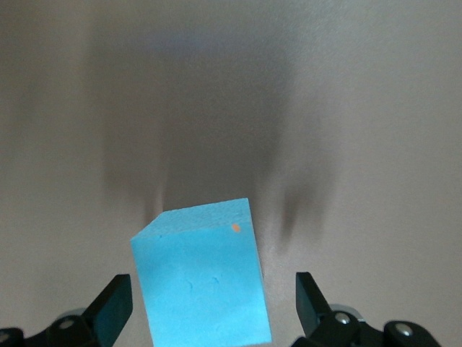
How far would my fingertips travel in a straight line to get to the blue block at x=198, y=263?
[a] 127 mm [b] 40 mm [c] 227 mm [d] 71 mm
b

